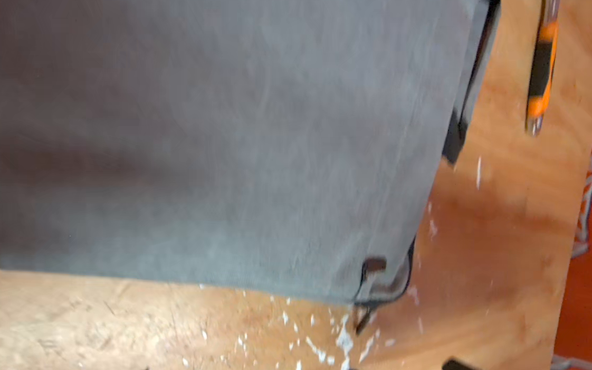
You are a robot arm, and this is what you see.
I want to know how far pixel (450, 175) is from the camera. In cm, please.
37.0 cm.
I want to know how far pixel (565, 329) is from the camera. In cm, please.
72.6 cm.
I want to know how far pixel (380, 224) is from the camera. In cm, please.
24.4 cm.
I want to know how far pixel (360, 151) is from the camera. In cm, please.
21.0 cm.
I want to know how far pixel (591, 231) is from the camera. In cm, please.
72.5 cm.
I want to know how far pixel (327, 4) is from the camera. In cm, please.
17.7 cm.
